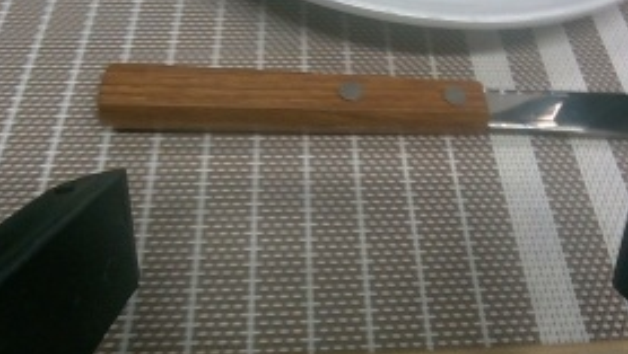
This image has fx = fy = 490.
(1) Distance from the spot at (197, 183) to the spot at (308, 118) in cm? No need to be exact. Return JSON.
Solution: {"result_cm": 3}
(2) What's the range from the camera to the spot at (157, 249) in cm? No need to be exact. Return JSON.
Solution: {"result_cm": 11}
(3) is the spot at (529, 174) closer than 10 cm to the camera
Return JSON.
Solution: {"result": false}
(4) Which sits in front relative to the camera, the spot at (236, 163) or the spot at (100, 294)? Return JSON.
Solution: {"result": "spot at (100, 294)"}
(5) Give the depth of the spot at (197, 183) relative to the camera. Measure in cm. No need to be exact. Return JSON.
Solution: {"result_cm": 12}
